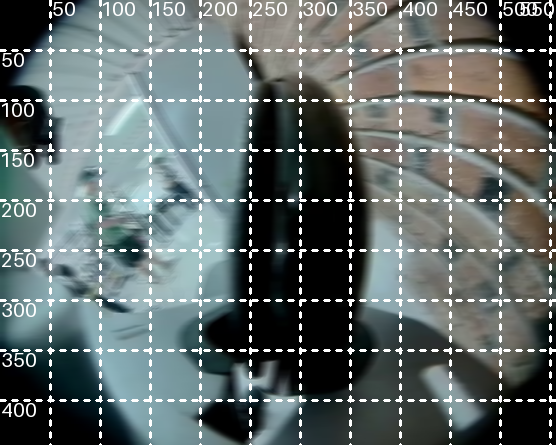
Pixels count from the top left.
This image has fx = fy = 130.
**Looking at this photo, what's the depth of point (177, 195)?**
2.66 metres

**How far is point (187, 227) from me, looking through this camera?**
2.41 metres

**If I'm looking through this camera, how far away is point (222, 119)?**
0.48 metres

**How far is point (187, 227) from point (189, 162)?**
2.36 metres

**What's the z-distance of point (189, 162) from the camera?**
0.56 metres

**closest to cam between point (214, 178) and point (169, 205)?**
point (214, 178)

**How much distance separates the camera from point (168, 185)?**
2.50 metres

